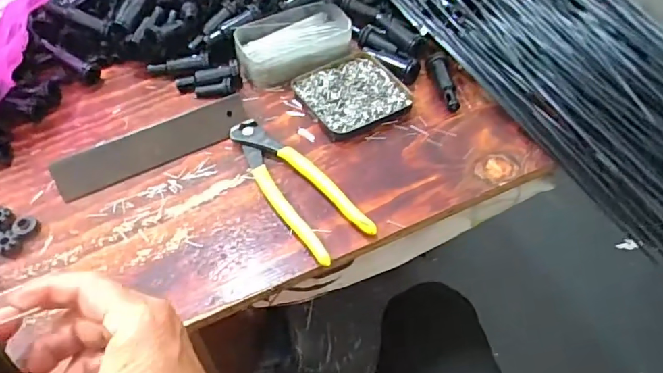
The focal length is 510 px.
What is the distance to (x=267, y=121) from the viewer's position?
0.502m

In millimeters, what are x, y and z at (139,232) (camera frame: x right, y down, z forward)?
(-159, 38, 420)

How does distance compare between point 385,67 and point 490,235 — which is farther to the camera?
point 490,235

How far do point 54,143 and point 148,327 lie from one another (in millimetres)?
318

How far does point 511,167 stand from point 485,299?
1.023 metres

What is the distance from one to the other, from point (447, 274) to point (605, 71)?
1.099m

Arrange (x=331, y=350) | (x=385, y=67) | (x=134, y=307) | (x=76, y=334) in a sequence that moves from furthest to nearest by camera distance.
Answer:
(x=331, y=350) → (x=385, y=67) → (x=76, y=334) → (x=134, y=307)

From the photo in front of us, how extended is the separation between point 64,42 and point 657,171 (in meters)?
0.570

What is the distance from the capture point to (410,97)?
1.637 feet

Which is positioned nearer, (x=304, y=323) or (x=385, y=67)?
(x=385, y=67)

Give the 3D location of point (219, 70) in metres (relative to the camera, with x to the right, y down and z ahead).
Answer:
(-0.115, -0.118, 0.517)

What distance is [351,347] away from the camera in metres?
1.073

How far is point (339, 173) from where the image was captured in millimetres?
453

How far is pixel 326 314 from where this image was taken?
3.648ft

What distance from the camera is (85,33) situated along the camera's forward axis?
544mm

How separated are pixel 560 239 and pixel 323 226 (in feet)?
2.831

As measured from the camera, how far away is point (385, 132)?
48.3 centimetres

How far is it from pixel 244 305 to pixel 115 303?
145 millimetres

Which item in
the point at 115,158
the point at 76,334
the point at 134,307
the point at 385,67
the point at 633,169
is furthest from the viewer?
the point at 385,67

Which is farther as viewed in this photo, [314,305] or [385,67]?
[314,305]

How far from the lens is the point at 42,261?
40.2 cm

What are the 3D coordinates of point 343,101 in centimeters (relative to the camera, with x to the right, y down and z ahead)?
(1.2, -8.5, 50.1)

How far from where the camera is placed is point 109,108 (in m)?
0.512
